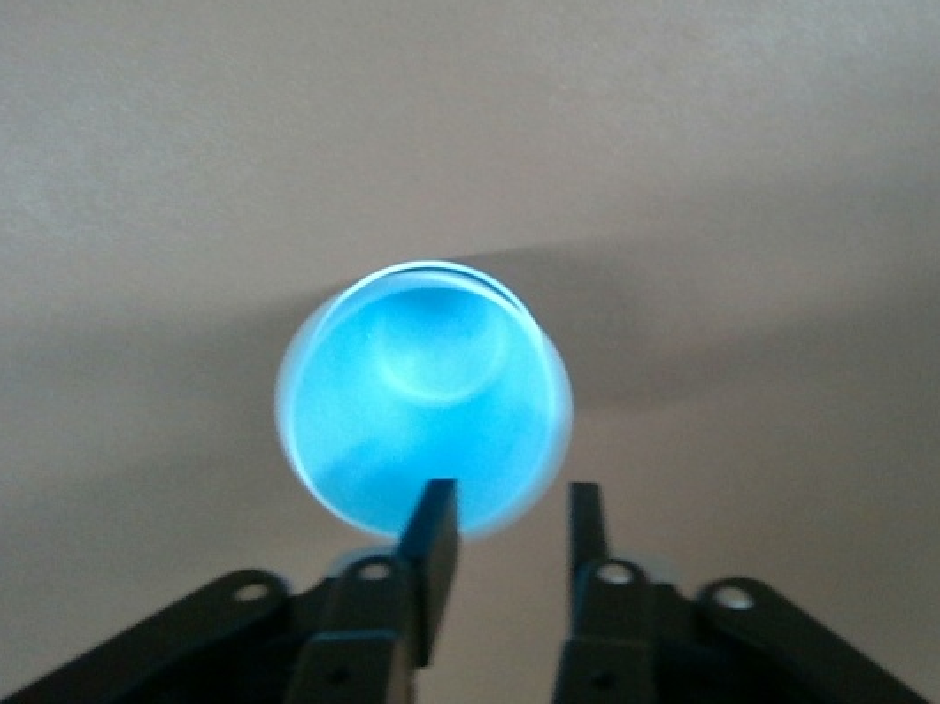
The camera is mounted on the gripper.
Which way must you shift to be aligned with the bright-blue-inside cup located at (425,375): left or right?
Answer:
Left, that's it.
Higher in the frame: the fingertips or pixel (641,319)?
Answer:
Pixel (641,319) is higher in the frame.
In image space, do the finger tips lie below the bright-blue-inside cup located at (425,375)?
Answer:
Yes.
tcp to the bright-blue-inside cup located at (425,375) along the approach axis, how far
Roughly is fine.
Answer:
Approx. 11cm.
